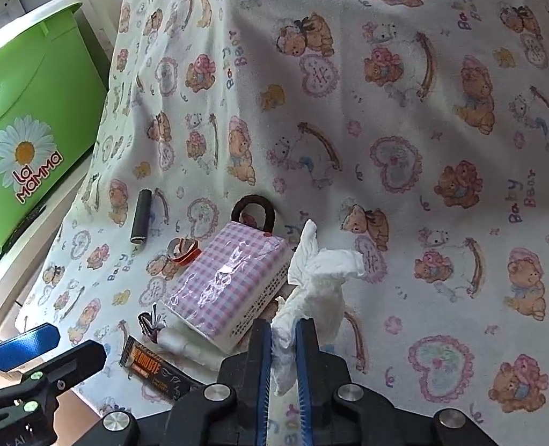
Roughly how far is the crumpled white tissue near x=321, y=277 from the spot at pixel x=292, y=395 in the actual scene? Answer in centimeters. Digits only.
6.4

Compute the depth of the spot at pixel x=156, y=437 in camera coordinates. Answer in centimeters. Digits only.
6.1

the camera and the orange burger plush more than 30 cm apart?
can't see any orange burger plush

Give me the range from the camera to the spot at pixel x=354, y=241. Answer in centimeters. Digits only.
18.7

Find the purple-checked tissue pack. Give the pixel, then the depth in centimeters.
x=224, y=284, 18.1 cm

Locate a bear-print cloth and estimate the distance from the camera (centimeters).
x=469, y=122, 16.6 cm

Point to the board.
not visible

